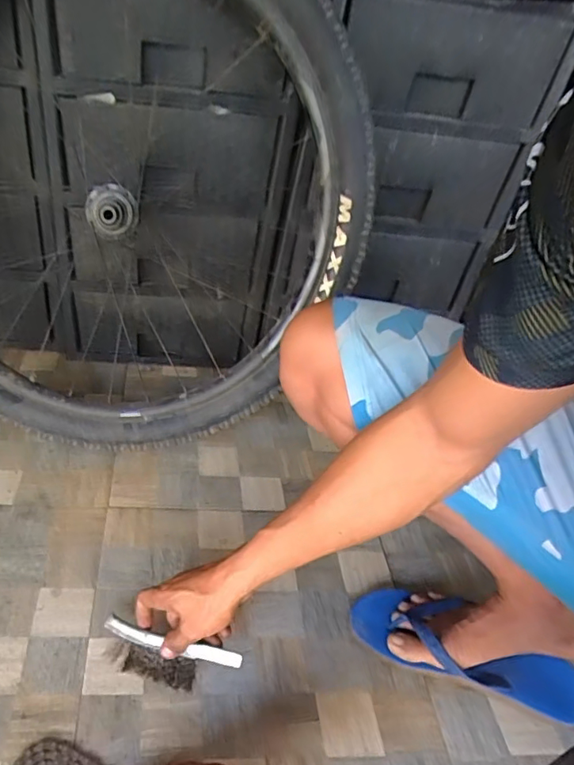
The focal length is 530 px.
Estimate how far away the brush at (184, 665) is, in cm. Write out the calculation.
Edges: (104, 626), (242, 667)
Real size parallel to the image plane ≈ 15.8 cm
Size in pixels = √((242 − 104)² + (667 − 626)²) = 144 px
Distance = focal length × real size / size in pixels = 530 × 15.8 / 144 = 58.2 cm
